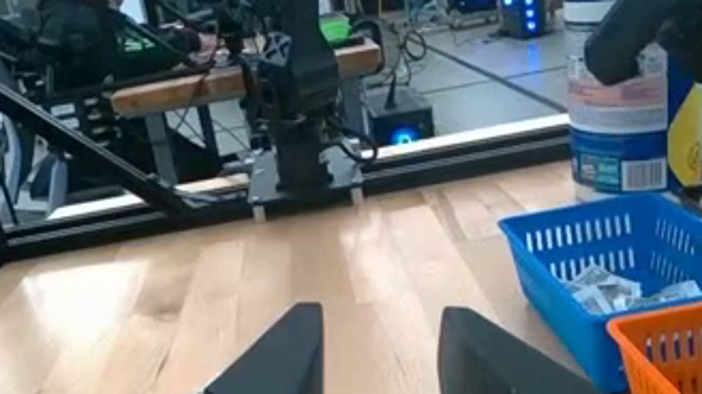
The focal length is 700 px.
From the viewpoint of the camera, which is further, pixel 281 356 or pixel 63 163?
pixel 63 163

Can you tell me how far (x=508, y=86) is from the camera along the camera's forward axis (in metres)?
3.58

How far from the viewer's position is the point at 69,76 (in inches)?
66.07

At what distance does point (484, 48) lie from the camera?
4697mm

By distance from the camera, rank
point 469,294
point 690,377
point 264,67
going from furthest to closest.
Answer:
point 264,67 → point 469,294 → point 690,377

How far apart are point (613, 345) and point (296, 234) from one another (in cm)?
39.3

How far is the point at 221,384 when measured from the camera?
0.07 metres

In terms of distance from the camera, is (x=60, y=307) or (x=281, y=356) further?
(x=60, y=307)

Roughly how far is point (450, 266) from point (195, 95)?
1.17 m

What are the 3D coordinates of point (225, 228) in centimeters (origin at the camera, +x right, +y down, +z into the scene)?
(-13.8, 3.4, 75.3)

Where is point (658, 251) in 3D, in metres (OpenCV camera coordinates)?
(0.220, 0.040, 0.506)

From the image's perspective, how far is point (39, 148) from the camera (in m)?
0.77

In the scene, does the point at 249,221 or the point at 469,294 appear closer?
the point at 469,294

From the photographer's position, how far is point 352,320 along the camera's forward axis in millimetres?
521

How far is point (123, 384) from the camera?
18.70 inches

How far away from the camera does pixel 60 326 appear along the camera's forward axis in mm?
574

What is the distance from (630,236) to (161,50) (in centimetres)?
141.9

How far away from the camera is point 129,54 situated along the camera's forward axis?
1695mm

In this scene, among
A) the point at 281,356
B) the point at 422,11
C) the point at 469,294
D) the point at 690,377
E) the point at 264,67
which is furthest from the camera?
the point at 422,11

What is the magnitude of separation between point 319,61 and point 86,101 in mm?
1092

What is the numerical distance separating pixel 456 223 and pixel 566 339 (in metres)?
0.26

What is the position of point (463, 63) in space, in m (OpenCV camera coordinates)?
(0.674, -0.806, 4.298)

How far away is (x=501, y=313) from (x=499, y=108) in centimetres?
279.3
